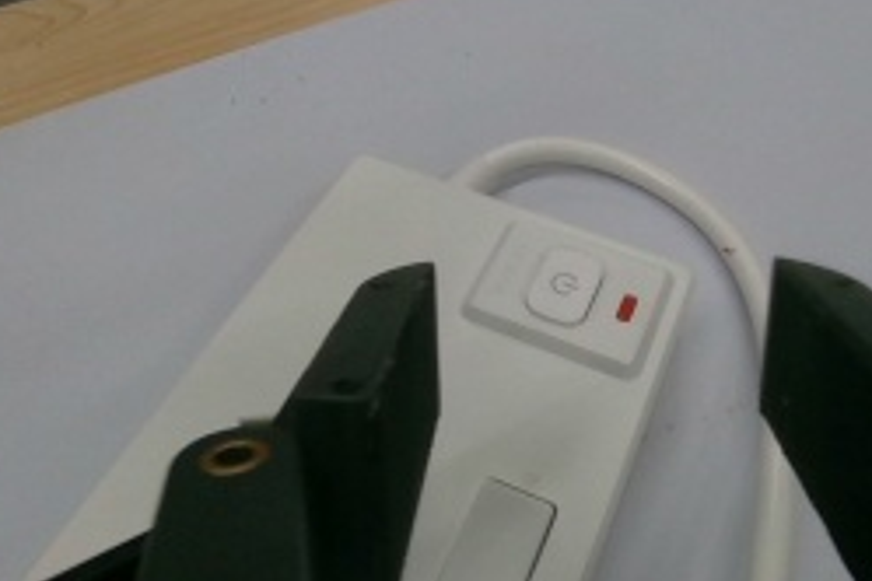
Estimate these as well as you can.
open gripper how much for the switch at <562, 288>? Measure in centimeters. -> 1.3 centimeters.
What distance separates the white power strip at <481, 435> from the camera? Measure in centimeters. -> 14.1 centimeters.
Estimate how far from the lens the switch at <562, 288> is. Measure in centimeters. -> 15.9 centimeters.
